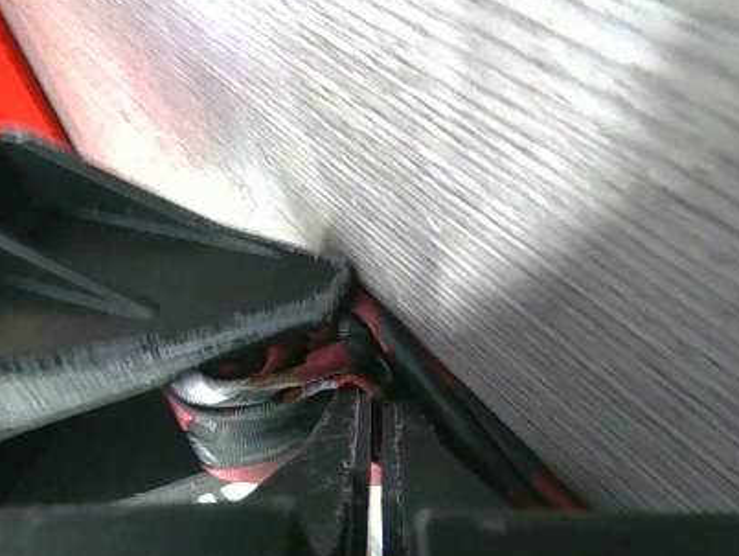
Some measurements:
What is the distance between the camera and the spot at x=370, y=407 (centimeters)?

12.8 cm from the camera.

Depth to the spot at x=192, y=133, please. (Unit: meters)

Approximately 0.183 m.

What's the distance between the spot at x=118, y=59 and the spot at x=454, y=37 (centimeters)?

It's about 15.3 cm.

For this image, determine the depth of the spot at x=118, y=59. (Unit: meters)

It's 0.203 m away.

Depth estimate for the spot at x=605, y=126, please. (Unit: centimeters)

I'd say 6.5 cm.

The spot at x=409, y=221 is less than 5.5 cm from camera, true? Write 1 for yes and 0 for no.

0

